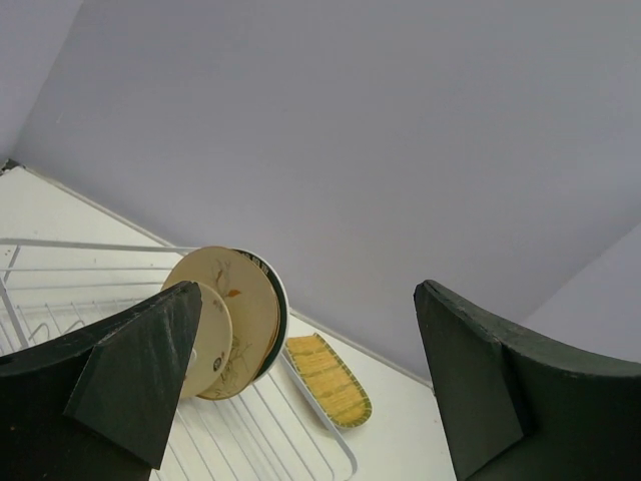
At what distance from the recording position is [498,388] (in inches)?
3.27

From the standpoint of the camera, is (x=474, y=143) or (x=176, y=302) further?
(x=474, y=143)

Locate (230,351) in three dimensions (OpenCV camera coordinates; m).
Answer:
(-0.123, 0.140, 0.522)

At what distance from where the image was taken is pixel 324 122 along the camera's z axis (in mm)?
725

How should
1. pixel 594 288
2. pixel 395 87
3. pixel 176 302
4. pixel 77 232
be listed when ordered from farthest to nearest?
1. pixel 594 288
2. pixel 395 87
3. pixel 77 232
4. pixel 176 302

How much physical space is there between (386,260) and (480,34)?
47.9cm

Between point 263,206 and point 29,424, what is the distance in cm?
74.5

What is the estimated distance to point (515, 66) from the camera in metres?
0.719

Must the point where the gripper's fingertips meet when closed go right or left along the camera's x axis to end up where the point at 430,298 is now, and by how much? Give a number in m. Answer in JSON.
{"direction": "right", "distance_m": 0.042}

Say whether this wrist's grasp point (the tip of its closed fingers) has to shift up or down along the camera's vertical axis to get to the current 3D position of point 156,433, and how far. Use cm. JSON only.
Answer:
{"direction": "down", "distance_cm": 3.7}

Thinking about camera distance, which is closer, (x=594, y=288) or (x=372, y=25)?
(x=372, y=25)

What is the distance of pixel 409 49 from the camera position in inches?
26.75

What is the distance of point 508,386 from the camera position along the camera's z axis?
0.259ft

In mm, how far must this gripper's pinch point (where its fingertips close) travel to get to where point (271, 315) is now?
359

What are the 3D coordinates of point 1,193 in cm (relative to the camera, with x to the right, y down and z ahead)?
(-49.1, -8.0, 59.0)

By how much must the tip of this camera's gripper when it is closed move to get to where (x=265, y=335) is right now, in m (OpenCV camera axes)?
(-0.067, 0.097, 0.347)

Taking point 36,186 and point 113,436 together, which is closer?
point 113,436

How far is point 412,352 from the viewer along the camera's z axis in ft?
3.536

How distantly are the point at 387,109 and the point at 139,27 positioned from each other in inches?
17.08

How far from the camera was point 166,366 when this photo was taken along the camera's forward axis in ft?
0.383

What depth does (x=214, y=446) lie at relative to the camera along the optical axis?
0.510 metres

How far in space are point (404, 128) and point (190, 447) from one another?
0.634 metres

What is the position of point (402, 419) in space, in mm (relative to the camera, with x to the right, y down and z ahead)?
(178, 391, 881)

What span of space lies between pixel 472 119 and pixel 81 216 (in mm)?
742

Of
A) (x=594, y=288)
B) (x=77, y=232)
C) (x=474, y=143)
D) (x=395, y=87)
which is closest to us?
(x=77, y=232)

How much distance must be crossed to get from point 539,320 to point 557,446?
1.116 m

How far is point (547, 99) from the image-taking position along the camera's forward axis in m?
0.760
